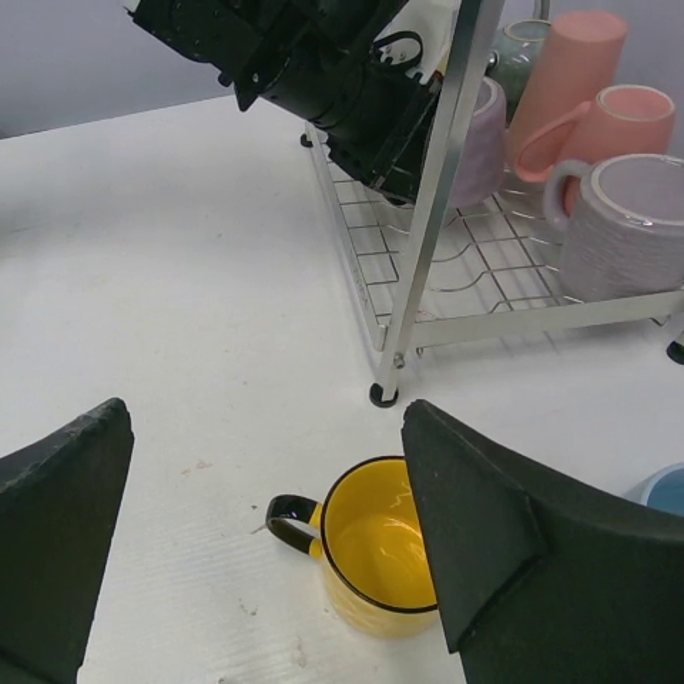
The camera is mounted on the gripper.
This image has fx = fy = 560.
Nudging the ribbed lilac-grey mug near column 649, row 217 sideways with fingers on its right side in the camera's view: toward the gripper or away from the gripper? toward the gripper
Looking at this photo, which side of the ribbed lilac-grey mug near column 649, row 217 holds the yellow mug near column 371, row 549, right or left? left
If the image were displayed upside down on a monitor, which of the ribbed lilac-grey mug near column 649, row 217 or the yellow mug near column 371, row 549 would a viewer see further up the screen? the yellow mug
